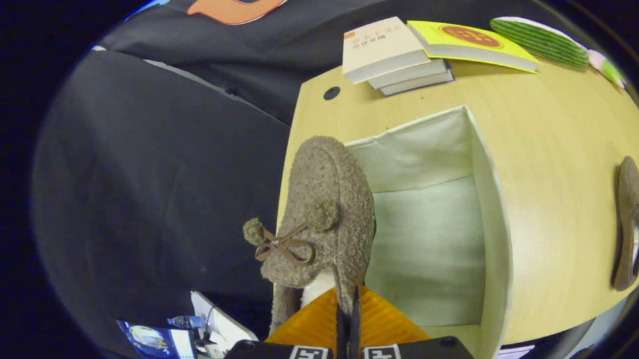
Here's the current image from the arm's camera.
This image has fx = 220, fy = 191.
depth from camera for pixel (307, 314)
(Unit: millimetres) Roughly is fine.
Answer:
91
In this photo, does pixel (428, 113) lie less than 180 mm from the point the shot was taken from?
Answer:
no
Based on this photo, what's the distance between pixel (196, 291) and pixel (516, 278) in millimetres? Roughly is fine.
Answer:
1081
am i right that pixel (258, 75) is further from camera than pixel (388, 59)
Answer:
yes
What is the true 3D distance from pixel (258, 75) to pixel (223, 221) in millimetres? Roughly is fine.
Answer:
658
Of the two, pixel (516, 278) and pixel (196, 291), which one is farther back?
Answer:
pixel (196, 291)
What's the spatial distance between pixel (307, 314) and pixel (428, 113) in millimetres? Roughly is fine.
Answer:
401
